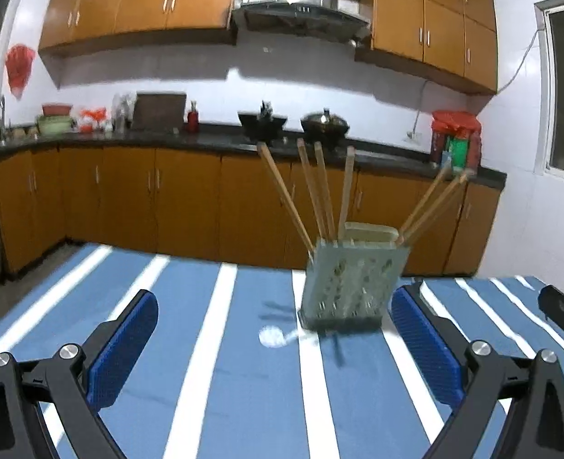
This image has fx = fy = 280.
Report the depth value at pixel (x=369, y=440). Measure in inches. Its depth is about 8.8 inches.
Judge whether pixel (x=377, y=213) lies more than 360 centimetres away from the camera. no
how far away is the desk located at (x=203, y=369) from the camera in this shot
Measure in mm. Roughly 296 millimetres from the viewpoint.
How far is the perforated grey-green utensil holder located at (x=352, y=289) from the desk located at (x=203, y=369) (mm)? The distance is about 220 millimetres.
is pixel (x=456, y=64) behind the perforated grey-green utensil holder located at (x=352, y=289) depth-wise yes
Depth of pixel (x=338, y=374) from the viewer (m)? 0.317 metres.
